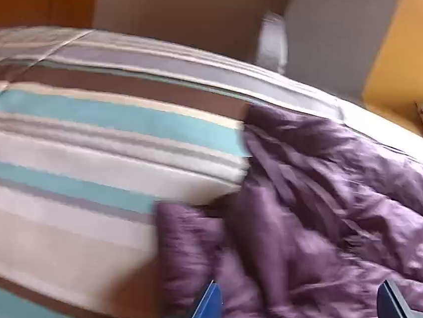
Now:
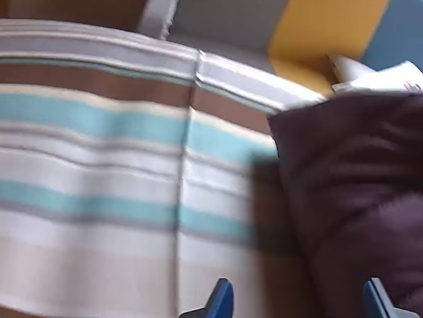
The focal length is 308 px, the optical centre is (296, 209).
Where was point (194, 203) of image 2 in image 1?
hidden
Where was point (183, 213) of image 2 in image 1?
hidden
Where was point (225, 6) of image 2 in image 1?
[321, 49]
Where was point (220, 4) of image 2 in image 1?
[316, 47]
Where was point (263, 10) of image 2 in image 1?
[356, 56]
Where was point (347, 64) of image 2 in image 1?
out of view
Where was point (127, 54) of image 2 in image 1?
[266, 87]
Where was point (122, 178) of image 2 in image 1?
hidden
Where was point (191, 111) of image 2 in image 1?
hidden
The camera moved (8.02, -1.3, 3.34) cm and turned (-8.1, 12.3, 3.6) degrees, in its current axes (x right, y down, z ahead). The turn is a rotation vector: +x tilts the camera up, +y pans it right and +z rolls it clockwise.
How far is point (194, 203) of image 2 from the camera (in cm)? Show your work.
Same point in image 1: hidden, so can't triangulate
Estimated depth ≈ 23.1 cm
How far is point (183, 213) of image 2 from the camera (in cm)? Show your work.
Same point in image 1: hidden, so can't triangulate
Estimated depth ≈ 22.1 cm
